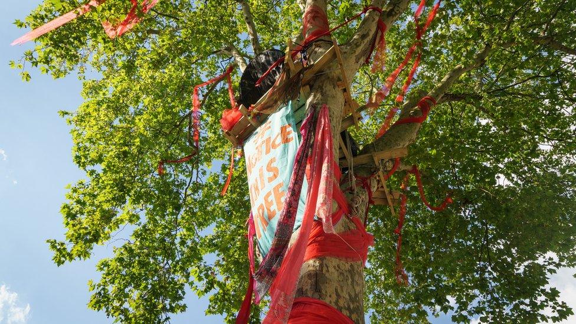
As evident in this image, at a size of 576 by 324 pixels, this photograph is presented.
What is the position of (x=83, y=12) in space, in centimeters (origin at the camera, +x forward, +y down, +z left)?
(605, -254, 348)

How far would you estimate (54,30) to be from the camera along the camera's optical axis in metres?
6.98

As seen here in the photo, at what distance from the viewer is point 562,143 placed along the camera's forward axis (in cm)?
839

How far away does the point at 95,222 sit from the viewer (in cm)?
744

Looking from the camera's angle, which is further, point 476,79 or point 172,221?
point 476,79

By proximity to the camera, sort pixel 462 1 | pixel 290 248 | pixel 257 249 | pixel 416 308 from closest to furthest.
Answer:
pixel 290 248 < pixel 257 249 < pixel 416 308 < pixel 462 1

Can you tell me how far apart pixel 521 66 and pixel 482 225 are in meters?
3.54

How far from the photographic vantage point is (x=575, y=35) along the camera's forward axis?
24.8ft

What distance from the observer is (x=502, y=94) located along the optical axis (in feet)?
26.3

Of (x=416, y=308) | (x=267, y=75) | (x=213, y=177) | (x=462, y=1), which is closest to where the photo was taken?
(x=267, y=75)

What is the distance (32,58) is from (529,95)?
1060 cm

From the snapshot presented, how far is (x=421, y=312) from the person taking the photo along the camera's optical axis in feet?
21.0

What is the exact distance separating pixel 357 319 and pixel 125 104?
889 cm

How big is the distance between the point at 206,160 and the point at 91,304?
4507mm

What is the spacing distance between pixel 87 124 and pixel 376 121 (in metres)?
8.08

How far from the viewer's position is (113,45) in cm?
893

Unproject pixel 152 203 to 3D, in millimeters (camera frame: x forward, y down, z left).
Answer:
(8445, 996, 3221)

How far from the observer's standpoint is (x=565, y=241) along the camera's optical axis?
7211 millimetres

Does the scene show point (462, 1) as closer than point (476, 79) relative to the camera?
Yes

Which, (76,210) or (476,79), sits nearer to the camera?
(76,210)

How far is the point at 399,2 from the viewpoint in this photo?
5828 mm

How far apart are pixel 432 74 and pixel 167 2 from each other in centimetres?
711

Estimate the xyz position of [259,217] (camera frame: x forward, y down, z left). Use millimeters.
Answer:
(4055, 633, 320)
